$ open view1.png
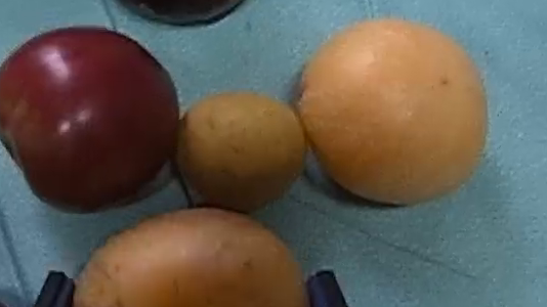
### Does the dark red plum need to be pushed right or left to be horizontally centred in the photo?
Right

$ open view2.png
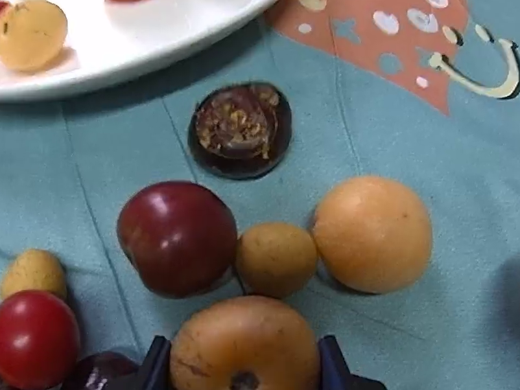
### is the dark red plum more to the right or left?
Left

